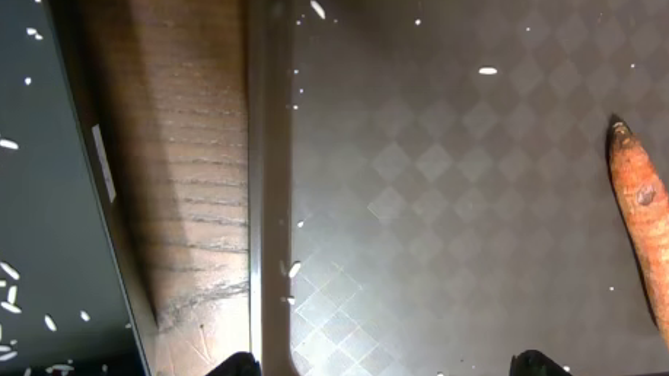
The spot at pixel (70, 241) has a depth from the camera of 17.4 cm.
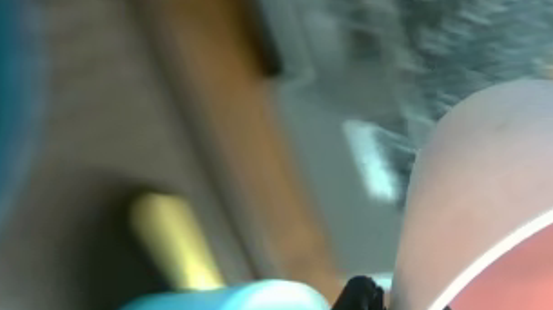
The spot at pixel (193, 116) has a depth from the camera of 35.1 cm.
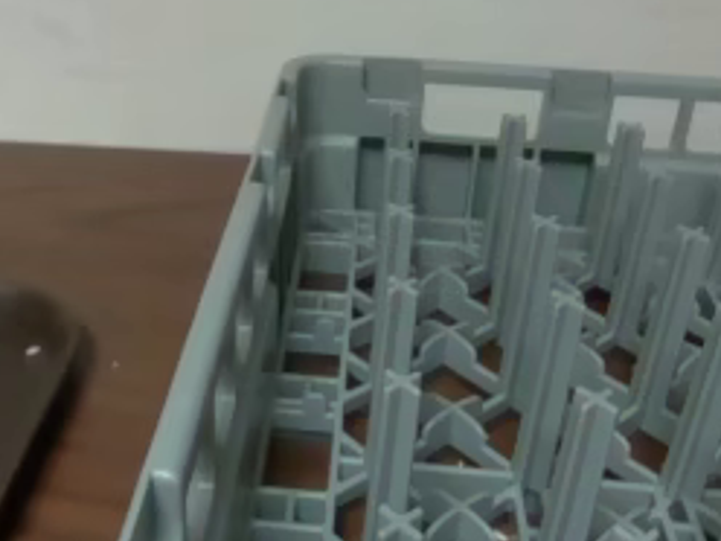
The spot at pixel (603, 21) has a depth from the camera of 55.7 cm.
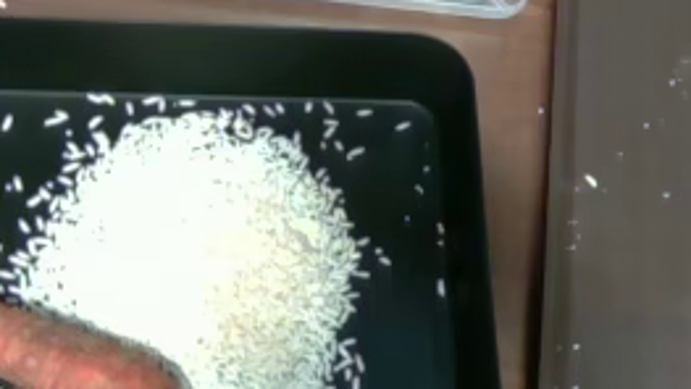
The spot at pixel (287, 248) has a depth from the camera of 36.1 cm.
